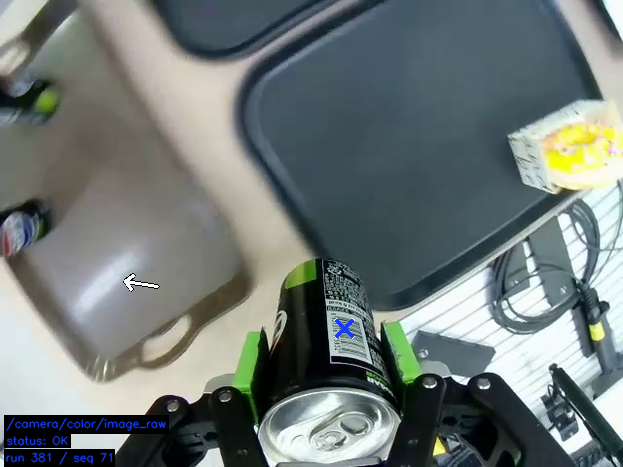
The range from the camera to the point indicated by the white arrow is 0.342 m.
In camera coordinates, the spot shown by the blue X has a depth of 0.127 m.
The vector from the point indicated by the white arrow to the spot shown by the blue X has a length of 0.303 m.
